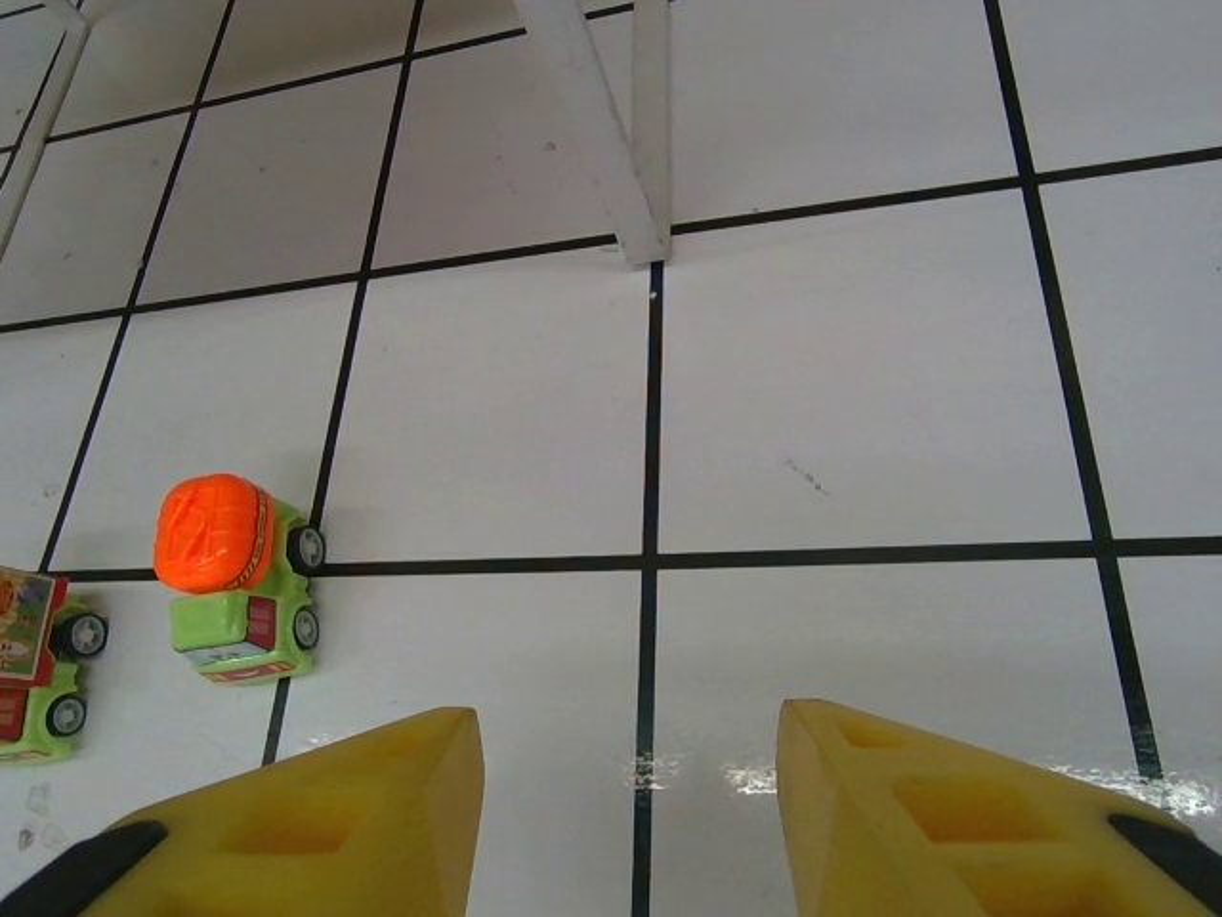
1. If you measured the orange-drum green truck at x=239, y=575 with a tape, what would you get along its longest side?
52 mm
2. Give me the depth of the brown-topped truck at x=33, y=660.
203 mm
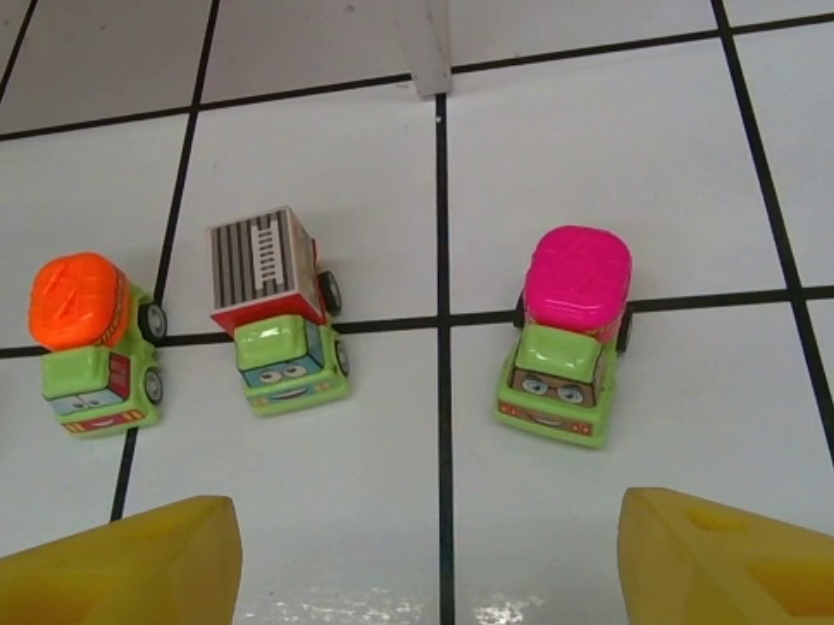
3. If you measured the magenta-topped truck with a tape, what would you get along its longest side?
56 mm
4. Give me the depth of the magenta-topped truck.
166 mm
